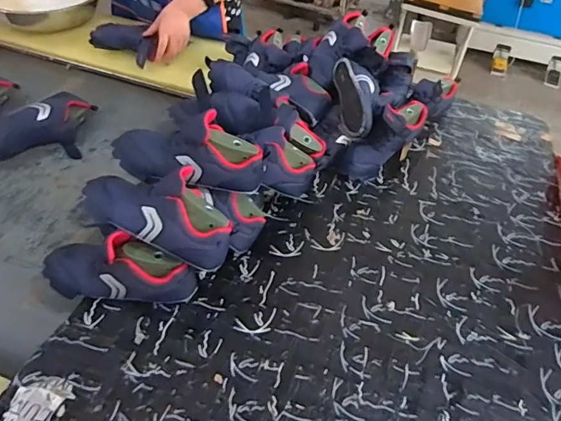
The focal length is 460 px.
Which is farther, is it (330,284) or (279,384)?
(330,284)

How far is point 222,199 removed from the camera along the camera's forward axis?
31.81 inches

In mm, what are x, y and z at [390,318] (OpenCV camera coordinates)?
(185, 178, 775)

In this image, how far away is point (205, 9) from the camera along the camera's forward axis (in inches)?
49.79

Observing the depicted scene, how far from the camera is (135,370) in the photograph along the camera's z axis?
0.709 meters

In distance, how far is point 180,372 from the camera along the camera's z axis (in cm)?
70.8

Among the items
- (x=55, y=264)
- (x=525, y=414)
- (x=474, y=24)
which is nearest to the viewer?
(x=525, y=414)

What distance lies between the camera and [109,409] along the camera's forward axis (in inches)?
26.44

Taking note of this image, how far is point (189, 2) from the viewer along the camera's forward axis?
4.056ft

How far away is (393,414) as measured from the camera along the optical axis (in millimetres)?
668

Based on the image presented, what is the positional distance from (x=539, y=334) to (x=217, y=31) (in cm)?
115.5

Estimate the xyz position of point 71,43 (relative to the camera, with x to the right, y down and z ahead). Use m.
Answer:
(-0.618, -0.500, 1.380)

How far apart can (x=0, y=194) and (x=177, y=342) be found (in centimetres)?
57.3

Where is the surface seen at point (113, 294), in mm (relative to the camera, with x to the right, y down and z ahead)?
(-264, 131, 775)

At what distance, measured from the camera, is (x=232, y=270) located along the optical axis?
2.744 ft

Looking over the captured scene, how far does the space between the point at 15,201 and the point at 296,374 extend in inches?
27.87

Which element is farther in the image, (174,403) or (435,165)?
(435,165)

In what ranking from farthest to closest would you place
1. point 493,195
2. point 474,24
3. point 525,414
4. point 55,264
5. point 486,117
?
1. point 474,24
2. point 486,117
3. point 493,195
4. point 55,264
5. point 525,414

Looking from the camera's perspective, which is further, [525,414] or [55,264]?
[55,264]

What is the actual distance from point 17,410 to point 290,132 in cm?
59.2

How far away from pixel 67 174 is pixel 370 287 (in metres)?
0.726

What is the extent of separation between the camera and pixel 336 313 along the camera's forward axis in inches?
30.80

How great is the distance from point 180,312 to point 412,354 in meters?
0.376
